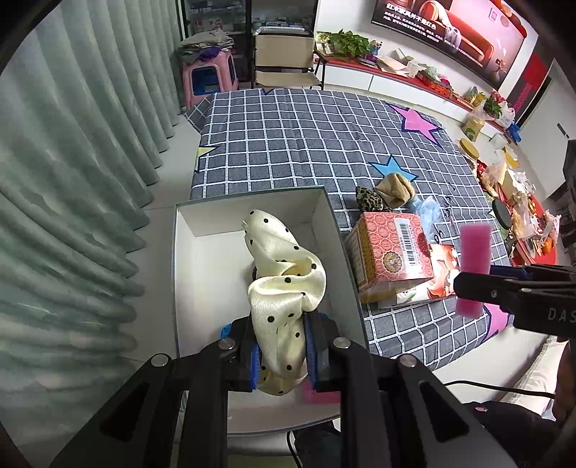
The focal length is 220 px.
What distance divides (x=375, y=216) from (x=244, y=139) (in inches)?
14.07

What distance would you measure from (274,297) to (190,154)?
130.7cm

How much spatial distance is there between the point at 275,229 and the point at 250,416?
0.24m

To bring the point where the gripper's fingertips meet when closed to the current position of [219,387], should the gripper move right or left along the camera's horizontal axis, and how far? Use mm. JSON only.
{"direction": "left", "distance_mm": 19}

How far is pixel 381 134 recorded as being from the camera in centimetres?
50.0

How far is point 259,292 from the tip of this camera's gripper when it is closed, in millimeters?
45

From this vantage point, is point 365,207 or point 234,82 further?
point 234,82

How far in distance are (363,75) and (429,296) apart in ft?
6.17

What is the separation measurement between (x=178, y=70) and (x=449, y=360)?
187.7 cm

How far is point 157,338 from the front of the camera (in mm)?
765

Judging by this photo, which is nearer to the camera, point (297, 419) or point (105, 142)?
point (297, 419)

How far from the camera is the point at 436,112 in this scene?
161.9 centimetres

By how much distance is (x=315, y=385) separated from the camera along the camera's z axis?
64mm

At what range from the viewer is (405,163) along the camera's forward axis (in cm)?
46.7

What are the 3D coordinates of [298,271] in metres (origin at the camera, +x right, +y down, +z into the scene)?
(0.008, 0.013, 0.112)

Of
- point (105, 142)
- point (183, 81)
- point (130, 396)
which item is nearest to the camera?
point (130, 396)

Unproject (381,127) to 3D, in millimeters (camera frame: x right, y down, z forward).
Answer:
(280, -336, 517)

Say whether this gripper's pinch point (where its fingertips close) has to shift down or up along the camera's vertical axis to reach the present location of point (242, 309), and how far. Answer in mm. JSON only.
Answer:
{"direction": "down", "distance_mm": 59}

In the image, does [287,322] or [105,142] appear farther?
[105,142]

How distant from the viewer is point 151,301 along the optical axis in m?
0.82

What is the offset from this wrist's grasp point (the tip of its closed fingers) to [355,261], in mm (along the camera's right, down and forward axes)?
(83, -17, 112)

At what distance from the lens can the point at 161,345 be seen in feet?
2.48

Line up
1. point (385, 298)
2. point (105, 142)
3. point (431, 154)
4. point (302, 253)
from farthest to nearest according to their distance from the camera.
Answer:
point (105, 142) → point (431, 154) → point (385, 298) → point (302, 253)

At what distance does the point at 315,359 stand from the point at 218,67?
1.54 metres

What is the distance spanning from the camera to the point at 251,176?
41.0cm

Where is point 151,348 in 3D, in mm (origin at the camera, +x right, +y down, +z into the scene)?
(-559, 435, 745)

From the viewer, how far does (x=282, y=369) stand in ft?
0.29
